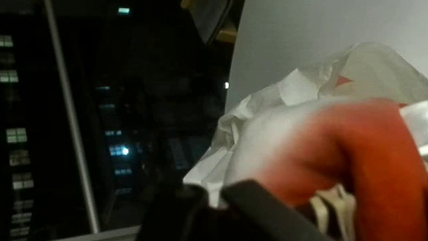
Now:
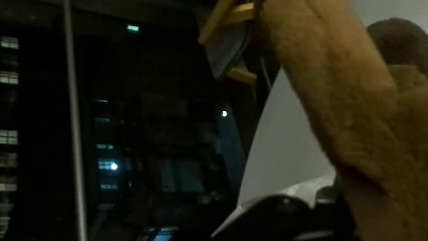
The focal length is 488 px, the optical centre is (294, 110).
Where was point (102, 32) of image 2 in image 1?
[88, 14]
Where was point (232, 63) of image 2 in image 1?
[219, 24]
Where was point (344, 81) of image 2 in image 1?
moved
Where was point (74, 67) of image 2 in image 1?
[66, 52]
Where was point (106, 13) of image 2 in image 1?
out of view
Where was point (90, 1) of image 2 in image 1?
out of view
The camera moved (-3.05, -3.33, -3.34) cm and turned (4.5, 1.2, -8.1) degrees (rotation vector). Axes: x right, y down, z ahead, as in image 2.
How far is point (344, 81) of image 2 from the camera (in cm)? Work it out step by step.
Match in image 1: it moved, so can't triangulate
Depth ≈ 10.9 cm
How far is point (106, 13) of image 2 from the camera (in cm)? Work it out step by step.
Match in image 1: out of view, so can't triangulate
Depth ≈ 256.2 cm
